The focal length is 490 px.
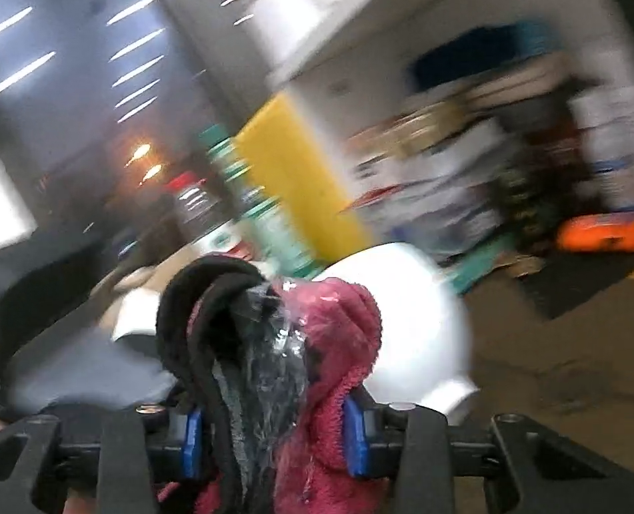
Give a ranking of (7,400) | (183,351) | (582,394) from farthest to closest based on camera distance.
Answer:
(582,394)
(7,400)
(183,351)

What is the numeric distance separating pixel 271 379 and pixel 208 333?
0.70 inches

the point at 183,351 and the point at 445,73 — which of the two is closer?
the point at 183,351

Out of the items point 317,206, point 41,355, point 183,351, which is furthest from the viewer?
point 317,206

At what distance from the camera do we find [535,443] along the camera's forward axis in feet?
0.27

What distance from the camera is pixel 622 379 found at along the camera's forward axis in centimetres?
20.2

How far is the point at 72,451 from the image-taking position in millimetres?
79

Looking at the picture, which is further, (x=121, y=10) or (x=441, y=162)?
(x=121, y=10)

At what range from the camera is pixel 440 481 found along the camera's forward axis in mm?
69

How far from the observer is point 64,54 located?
0.97 metres

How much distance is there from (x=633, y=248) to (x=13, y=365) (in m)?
0.34

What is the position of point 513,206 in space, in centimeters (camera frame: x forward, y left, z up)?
(34.1, -14.3, 3.7)

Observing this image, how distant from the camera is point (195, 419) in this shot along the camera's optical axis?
9.9cm

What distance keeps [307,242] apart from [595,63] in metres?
0.42

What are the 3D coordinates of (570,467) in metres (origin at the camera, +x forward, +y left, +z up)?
(0.073, -0.045, -0.036)

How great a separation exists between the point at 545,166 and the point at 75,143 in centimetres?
98.1

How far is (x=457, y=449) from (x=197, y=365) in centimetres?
5.8

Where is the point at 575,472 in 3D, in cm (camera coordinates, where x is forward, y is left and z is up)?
(7.2, -4.5, -3.7)

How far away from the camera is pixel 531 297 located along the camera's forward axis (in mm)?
314

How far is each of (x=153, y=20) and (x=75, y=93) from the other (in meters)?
0.26

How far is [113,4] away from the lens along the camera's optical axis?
1.01m

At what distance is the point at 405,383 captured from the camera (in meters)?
0.19

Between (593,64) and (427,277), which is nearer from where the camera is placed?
(427,277)
